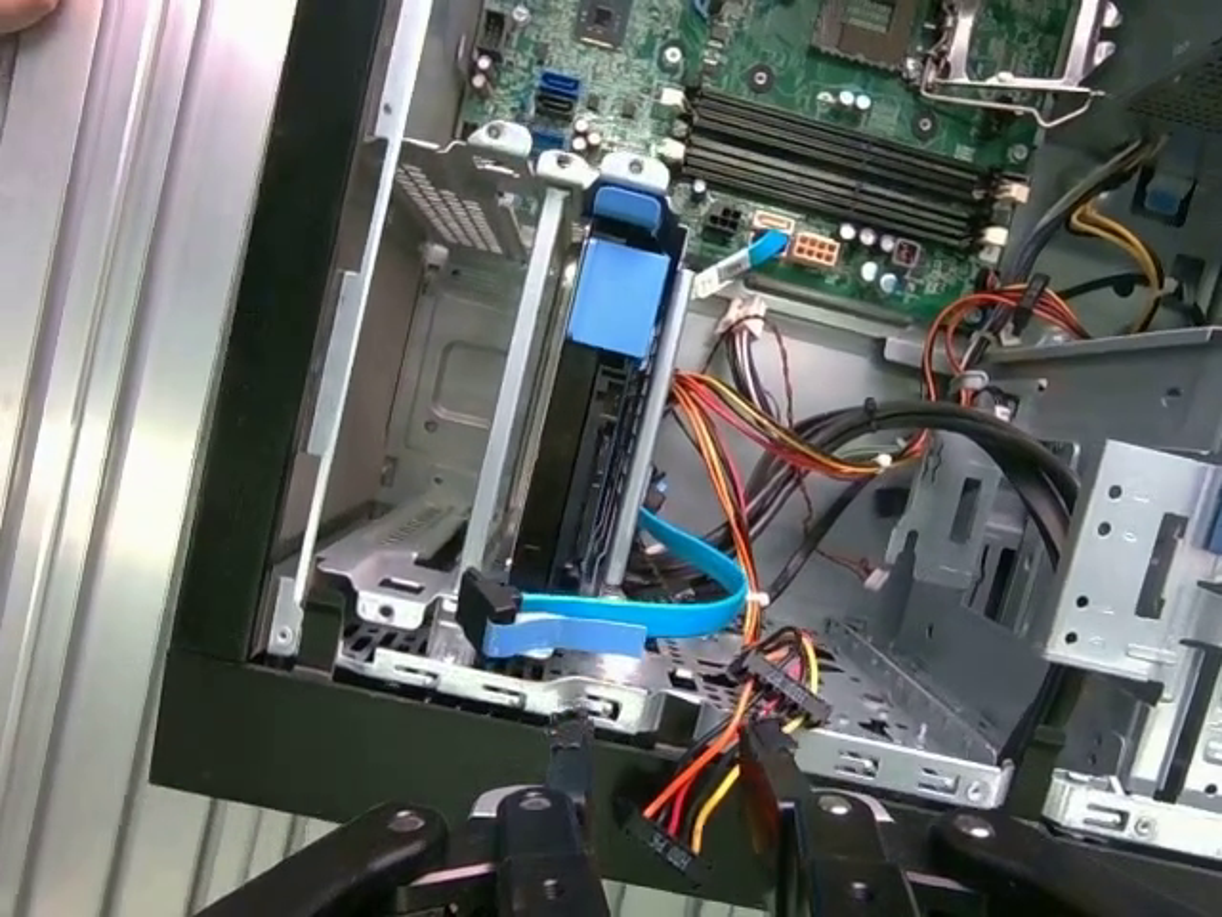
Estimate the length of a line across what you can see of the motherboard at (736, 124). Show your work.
Physical span ≈ 24.2 cm
Endpoints: (470, 73), (1021, 179)
Apparent span = sqrt((1021 - 470)^2 + (179 - 73)^2) = 561 px
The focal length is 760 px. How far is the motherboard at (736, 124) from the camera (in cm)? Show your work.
Depth = focal length * physical span / apparent span = 760 * 24.2 / 561 = 32.8 cm
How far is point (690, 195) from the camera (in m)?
0.329
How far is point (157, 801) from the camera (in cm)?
36.7
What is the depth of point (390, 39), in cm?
17.5
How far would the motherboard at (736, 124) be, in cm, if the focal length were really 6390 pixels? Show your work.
Depth = focal length * physical span / apparent span = 6390 * 24.2 / 561 = 275.6 cm
